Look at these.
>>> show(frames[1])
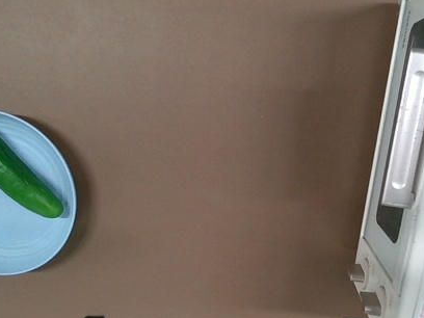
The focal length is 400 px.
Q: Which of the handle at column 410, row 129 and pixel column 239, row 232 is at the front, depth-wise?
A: The handle at column 410, row 129 is nearer.
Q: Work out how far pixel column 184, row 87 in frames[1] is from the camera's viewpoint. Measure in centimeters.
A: Pixel column 184, row 87 in frames[1] sits about 53.2 centimetres away.
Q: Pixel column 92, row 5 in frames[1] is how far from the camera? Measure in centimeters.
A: Around 53.2 centimetres.
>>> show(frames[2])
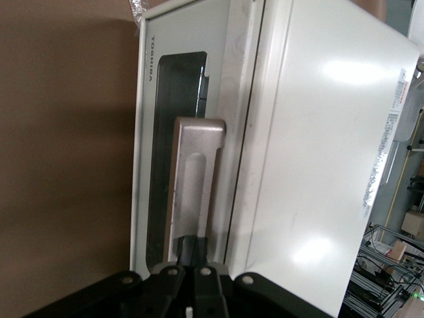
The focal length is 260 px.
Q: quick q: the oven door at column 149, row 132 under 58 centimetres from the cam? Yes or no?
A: yes
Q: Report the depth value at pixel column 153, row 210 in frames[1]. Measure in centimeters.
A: It's 56.2 centimetres away.
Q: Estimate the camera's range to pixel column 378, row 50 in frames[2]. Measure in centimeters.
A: It's about 18.8 centimetres away.
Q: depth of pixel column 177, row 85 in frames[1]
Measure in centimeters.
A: Looks like 53.3 centimetres.
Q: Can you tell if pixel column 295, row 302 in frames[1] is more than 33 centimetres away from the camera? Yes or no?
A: yes
